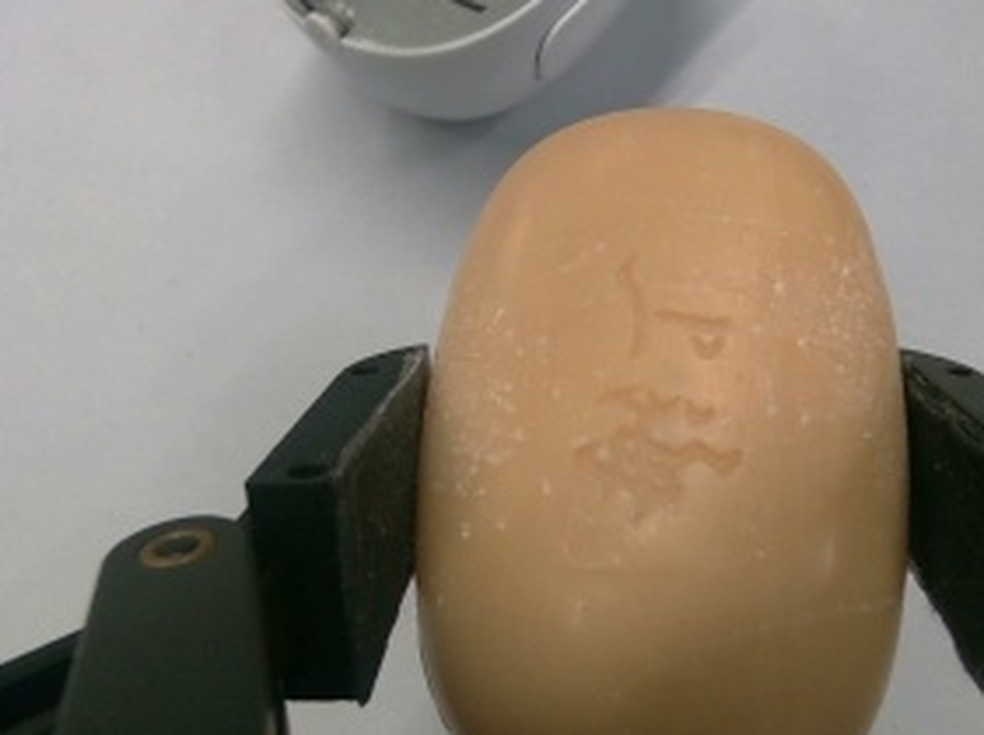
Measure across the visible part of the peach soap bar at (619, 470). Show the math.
Physical size ~ 5.8 cm
Edge pixels: (421, 470), (905, 470)
Size in pixels = 905 - 421 = 484 px
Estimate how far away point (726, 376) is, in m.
0.083
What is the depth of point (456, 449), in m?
0.090
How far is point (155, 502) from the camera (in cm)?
19.6
